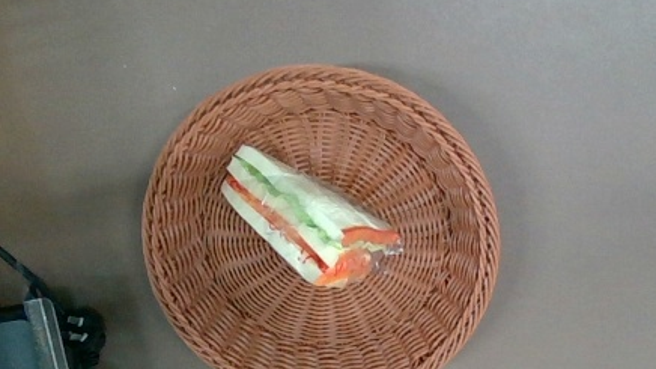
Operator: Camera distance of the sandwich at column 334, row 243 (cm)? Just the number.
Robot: 40.1
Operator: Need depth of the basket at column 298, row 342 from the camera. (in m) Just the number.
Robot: 0.554
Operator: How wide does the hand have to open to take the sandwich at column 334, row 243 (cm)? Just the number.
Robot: 6.6
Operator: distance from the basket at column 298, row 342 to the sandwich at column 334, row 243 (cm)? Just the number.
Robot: 18.6
